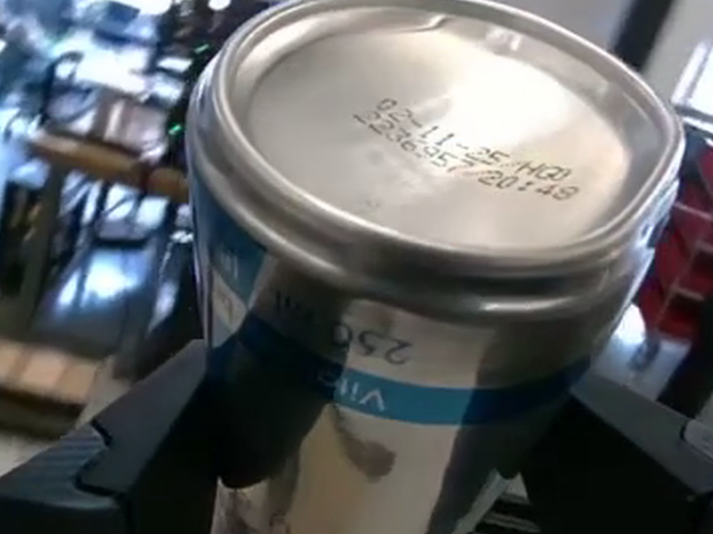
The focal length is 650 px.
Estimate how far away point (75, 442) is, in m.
0.070
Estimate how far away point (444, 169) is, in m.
0.071
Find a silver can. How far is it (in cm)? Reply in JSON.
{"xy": [436, 151], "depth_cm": 7.3}
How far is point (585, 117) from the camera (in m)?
0.079
